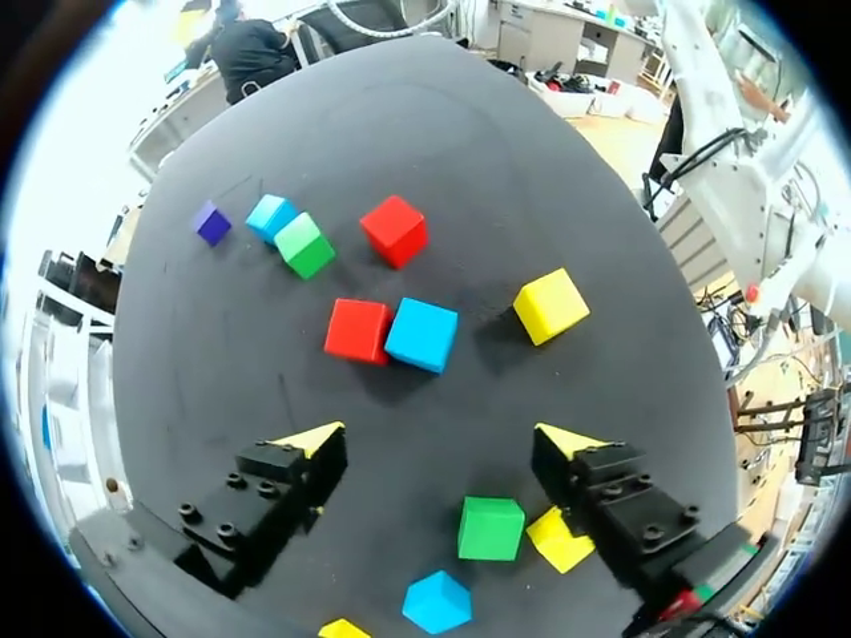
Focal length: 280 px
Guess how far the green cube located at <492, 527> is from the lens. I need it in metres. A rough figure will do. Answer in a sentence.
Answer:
The green cube located at <492, 527> is at a depth of 0.11m.
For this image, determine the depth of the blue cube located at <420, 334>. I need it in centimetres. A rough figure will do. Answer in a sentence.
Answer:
The camera sees the blue cube located at <420, 334> at a depth of 14cm.
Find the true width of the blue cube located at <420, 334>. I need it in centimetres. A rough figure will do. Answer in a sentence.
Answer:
The blue cube located at <420, 334> measures 3cm across.
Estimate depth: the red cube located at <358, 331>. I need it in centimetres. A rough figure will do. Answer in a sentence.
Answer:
The distance between the lens and the red cube located at <358, 331> is 14cm.
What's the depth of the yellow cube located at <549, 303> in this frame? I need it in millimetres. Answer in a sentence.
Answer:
From the viewpoint of this photo, the yellow cube located at <549, 303> is 141mm away.
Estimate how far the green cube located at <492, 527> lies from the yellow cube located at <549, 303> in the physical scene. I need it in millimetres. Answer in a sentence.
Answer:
The yellow cube located at <549, 303> and the green cube located at <492, 527> sit about 121mm from each other.
